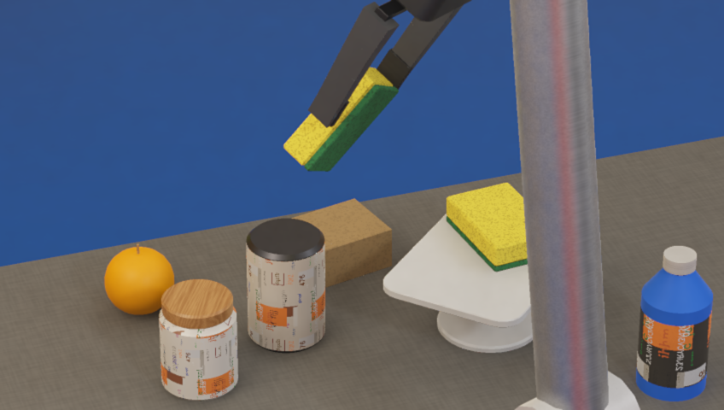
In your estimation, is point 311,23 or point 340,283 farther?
point 311,23

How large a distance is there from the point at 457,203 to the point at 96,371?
37.9 cm

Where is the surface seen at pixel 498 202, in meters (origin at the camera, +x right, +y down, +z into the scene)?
(0.131, -0.002, 2.589)

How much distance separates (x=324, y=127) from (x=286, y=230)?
305mm

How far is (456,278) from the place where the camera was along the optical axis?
8.285 feet

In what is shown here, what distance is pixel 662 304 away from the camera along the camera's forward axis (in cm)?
245.0

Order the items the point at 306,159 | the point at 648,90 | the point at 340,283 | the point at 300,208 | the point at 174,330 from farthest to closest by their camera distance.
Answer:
the point at 648,90
the point at 300,208
the point at 340,283
the point at 174,330
the point at 306,159

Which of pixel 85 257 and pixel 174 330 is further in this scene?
pixel 85 257

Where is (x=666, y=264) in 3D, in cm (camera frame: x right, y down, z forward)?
(27.7, 5.4, 244.8)

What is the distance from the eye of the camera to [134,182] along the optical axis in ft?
13.395

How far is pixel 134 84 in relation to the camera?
4.352 metres

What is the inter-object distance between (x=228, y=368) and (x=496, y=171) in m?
1.677

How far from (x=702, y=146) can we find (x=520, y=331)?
432 millimetres

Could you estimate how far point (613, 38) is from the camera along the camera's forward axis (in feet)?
14.747

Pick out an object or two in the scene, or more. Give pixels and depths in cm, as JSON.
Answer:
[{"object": "can", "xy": [286, 285], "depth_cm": 251.8}, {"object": "bottle", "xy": [674, 330], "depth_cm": 245.5}]

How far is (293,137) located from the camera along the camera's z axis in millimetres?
2261

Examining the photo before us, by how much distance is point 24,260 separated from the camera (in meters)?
3.891

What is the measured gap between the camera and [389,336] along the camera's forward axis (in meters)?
2.586
